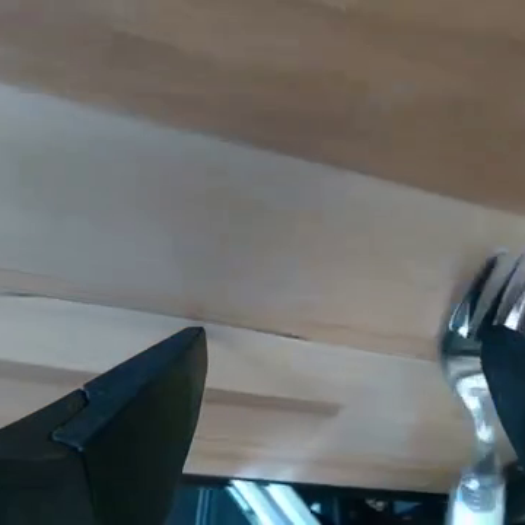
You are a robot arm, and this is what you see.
What forward distance along the approach axis separates the fingertips from the metal fork at (515, 298)?
0.011m
gripper has to go left to reach the metal fork at (515, 298)?
[A] No
[B] Yes
[A] No
